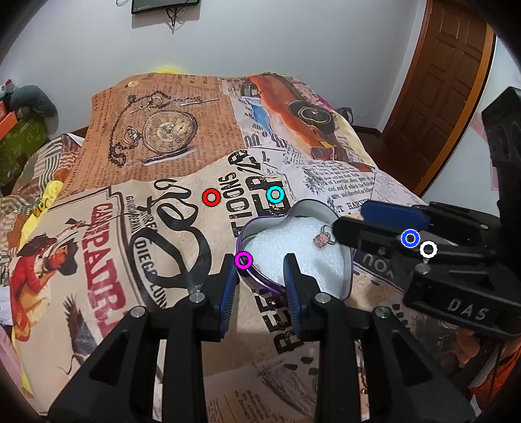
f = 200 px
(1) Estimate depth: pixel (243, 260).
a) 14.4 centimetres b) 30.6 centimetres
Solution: a
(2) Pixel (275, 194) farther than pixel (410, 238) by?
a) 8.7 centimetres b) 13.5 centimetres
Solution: b
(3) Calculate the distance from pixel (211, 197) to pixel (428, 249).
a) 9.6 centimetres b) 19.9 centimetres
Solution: b
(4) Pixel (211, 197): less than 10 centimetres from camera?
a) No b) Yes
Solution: a
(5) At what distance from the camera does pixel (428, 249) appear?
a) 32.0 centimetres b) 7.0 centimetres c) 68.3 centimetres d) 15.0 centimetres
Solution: b
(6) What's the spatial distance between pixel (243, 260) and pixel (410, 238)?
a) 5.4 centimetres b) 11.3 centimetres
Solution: b
